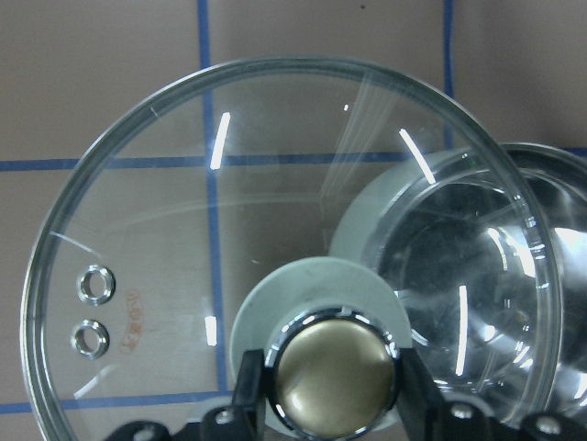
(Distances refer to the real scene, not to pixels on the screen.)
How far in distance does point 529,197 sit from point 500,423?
0.129 metres

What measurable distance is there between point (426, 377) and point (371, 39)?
363mm

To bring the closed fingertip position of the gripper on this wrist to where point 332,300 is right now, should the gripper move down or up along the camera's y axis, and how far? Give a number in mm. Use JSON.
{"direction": "up", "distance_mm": 29}

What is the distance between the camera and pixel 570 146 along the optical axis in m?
0.425

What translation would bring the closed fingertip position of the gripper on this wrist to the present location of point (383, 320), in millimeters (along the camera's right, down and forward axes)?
(21, -20, 3)

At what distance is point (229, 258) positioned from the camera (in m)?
0.419

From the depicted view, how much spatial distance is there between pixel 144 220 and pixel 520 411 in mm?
339

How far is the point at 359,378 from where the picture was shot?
13.8 centimetres

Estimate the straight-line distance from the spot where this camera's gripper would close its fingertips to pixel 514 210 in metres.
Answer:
0.124

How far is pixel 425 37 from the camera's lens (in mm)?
416

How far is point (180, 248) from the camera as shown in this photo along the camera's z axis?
1.364 ft

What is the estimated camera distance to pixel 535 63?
0.414 meters

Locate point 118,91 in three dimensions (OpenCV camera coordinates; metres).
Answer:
(-0.171, -0.123, 0.406)

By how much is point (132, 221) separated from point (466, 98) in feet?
1.131

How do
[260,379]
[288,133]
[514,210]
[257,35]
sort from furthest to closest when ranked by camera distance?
[257,35], [288,133], [514,210], [260,379]

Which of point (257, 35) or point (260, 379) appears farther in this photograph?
point (257, 35)

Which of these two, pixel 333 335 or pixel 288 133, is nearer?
pixel 333 335

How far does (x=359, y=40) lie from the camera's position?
41.5cm

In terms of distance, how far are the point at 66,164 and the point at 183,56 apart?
0.152 metres

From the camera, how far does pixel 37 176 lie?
0.402 meters

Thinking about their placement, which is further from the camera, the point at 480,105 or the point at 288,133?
the point at 480,105

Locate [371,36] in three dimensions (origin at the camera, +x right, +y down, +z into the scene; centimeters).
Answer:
(7.2, -17.9, 41.5)

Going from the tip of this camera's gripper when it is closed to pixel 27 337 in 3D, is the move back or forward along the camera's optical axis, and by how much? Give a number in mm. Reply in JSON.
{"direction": "forward", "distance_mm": 28}

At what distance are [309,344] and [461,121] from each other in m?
0.131

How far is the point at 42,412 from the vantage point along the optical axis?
0.618 feet

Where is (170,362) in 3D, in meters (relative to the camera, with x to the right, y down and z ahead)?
(-0.127, 0.142, 0.424)

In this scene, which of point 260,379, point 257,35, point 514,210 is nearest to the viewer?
point 260,379
